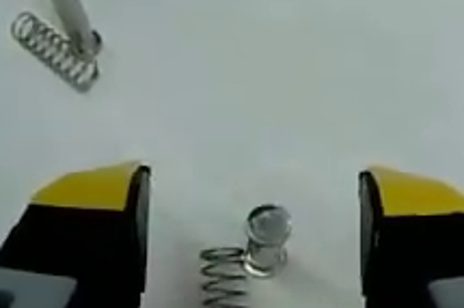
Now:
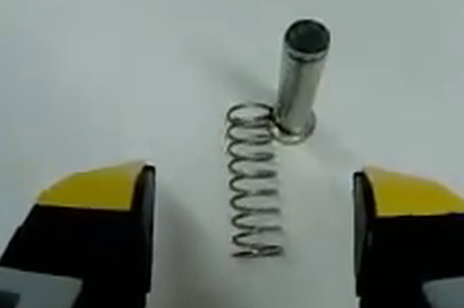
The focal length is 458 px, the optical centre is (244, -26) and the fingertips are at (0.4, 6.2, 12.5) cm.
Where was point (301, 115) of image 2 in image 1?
[272, 253]
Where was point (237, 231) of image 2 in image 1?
out of view
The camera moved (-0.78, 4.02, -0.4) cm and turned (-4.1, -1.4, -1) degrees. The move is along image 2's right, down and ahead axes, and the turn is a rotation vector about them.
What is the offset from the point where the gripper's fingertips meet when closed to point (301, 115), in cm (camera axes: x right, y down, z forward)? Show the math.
Match in image 1: (272, 253)
Lens distortion: too large to triangulate
Estimated depth ≈ 14.1 cm
Right of the camera ≈ 1.8 cm
Down from the camera ≈ 4.5 cm
Offset = (right, down, depth) − fingertips = (1.8, 4.5, 14.1) − (0.4, 6.2, 12.5) = (1.4, -1.7, 1.6) cm
Between the fingers? no
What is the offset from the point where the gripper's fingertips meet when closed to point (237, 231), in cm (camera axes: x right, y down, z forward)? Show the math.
Match in image 1: out of view, so can't triangulate
Estimated depth ≈ 13.1 cm
Right of the camera ≈ -0.2 cm
Down from the camera ≈ 8.3 cm
Offset = (right, down, depth) − fingertips = (-0.2, 8.3, 13.1) − (0.4, 6.2, 12.5) = (-0.6, 2.1, 0.6) cm
Between the fingers? no
